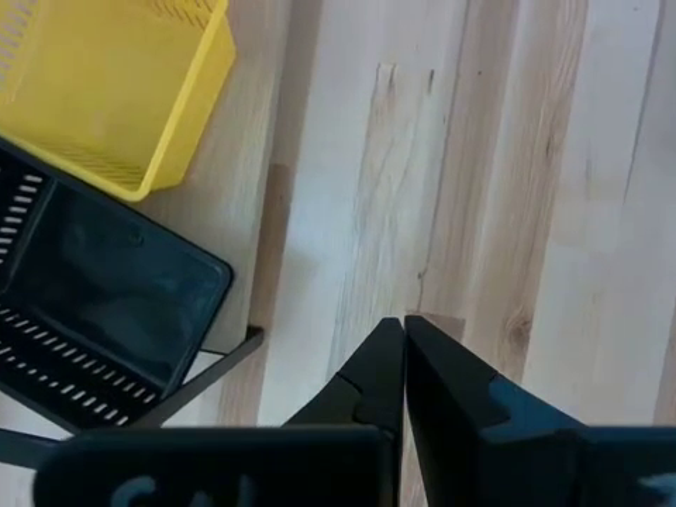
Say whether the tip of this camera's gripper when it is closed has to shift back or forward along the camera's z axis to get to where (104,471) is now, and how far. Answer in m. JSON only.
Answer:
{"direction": "back", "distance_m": 0.072}

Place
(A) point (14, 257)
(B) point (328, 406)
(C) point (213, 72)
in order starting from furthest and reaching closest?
(A) point (14, 257) → (C) point (213, 72) → (B) point (328, 406)

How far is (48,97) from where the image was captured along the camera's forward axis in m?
0.293

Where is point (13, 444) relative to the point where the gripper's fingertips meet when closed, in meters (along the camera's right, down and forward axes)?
(-0.126, 0.045, 0.050)

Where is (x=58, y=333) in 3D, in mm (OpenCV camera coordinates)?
(-174, 50, 290)

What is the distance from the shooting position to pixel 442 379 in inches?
2.82

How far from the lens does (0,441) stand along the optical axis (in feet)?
0.522

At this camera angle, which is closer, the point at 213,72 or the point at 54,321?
the point at 213,72

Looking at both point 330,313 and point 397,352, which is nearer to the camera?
point 397,352

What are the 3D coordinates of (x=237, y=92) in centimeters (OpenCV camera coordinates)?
(-6.1, -9.8, 28.1)

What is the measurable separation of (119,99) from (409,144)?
0.619ft

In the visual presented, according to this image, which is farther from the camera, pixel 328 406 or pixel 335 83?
pixel 335 83

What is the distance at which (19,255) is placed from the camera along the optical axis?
0.956ft

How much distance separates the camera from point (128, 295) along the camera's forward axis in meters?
0.292

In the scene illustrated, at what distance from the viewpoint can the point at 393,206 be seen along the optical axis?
1.024 ft

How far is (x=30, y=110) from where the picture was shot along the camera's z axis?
292 mm

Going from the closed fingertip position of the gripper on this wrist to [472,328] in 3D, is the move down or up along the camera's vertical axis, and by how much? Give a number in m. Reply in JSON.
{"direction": "down", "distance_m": 0.031}

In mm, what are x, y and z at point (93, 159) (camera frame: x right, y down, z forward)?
(-139, -53, 264)

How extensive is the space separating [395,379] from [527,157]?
0.269 metres

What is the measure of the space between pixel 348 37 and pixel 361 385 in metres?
0.297

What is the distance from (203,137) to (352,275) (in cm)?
13.1

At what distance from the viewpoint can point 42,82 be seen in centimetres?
29.3

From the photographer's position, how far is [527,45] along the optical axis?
11.73 inches

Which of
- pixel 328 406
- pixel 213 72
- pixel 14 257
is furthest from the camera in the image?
pixel 14 257

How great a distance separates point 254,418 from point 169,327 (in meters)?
0.094

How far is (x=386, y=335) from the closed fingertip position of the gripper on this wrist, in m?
0.017

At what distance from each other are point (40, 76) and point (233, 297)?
0.185 meters
